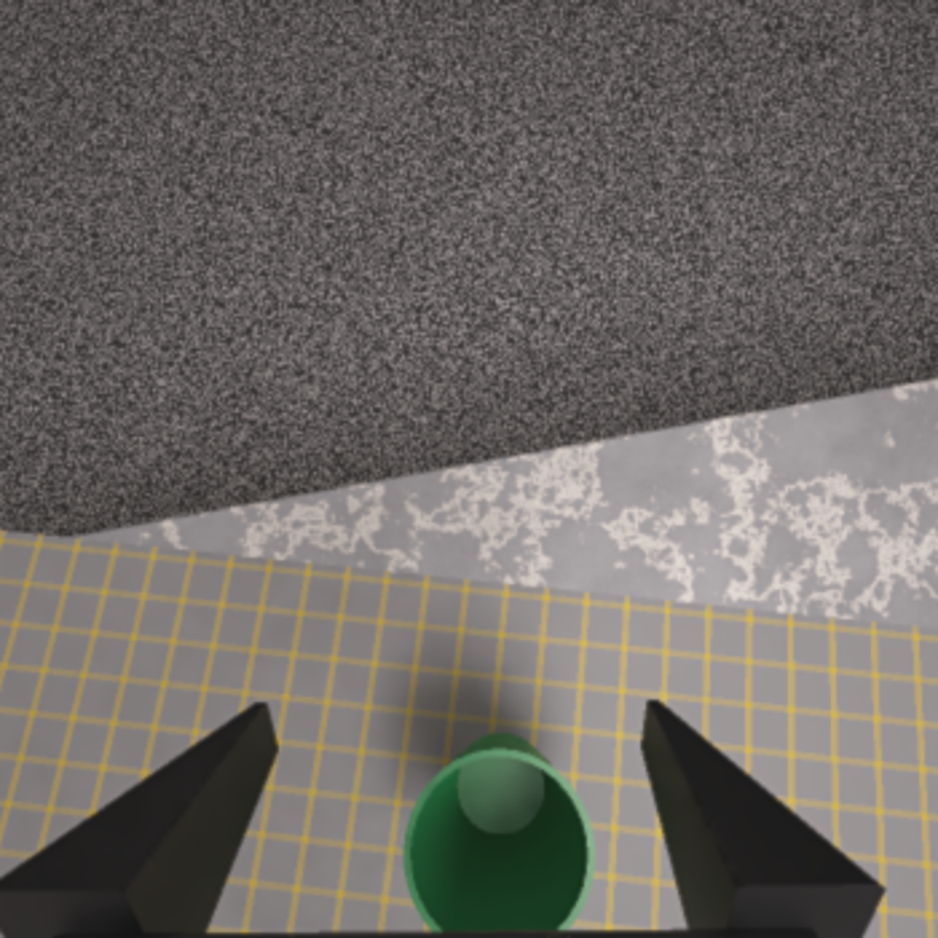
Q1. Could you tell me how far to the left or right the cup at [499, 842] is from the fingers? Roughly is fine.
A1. 1 cm to the right

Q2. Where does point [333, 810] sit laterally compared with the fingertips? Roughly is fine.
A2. 9 cm to the left

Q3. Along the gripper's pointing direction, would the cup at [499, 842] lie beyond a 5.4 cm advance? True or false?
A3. True

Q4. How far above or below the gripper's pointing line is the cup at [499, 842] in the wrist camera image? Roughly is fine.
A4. 19 cm down

